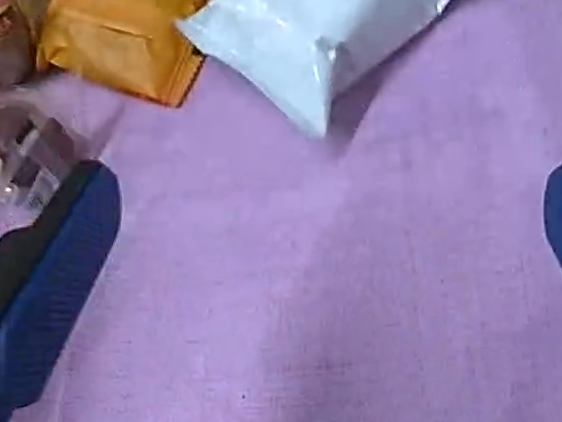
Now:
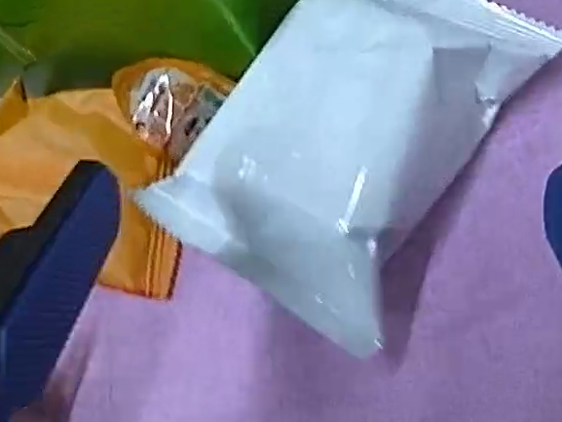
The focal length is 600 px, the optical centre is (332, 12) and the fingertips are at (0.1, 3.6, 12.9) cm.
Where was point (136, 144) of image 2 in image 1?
out of view
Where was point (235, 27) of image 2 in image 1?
out of view
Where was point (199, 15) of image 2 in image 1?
out of view
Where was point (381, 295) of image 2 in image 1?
[331, 95]
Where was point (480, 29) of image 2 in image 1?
out of view
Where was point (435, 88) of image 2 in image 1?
out of view
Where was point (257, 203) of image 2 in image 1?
[257, 25]
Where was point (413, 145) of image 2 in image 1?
out of view
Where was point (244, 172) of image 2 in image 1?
[253, 5]
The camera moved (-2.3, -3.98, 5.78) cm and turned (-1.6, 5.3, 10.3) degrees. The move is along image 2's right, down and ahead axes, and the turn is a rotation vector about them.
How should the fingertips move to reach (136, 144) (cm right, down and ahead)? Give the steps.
Match in image 1: out of view, so can't triangulate
Estimated depth ≈ 16.8 cm
Right of the camera ≈ -5.8 cm
Down from the camera ≈ 3.9 cm
From the fingertips = (right, down, depth) - fingertips = (-5.8, 3.9, 16.8) - (0.1, 3.6, 12.9) = (-5.9, 0.3, 3.9) cm
Between the fingers? no
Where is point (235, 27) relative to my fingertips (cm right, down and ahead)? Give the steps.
Match in image 1: out of view, so can't triangulate
Estimated depth ≈ 15.5 cm
Right of the camera = (x - centre x) · depth / focal length = (235 - 332) · 15.5 / 600 = -2.5 cm
Down from the camera = (y - centre y) · depth / focal length = (27 - 12) · 15.5 / 600 = 0.4 cm
From the fingertips = (right, down, depth) - fingertips = (-2.5, 0.4, 15.5) - (0.1, 3.6, 12.9) = (-2.6, -3.2, 2.6) cm
Between the fingers? no
